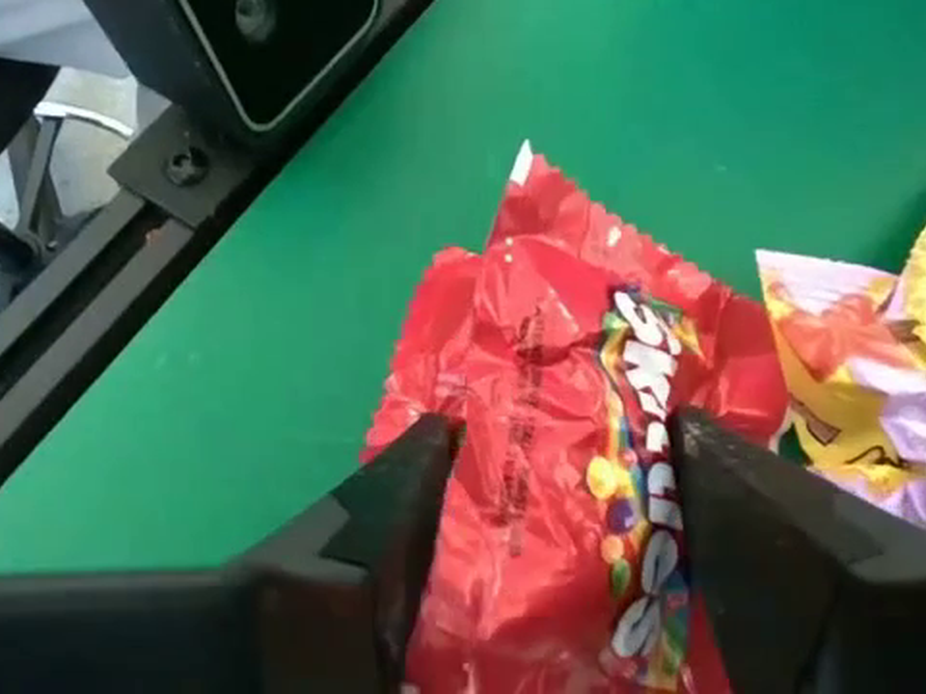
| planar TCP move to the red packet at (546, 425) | 0.3 centimetres left / 1.3 centimetres up |
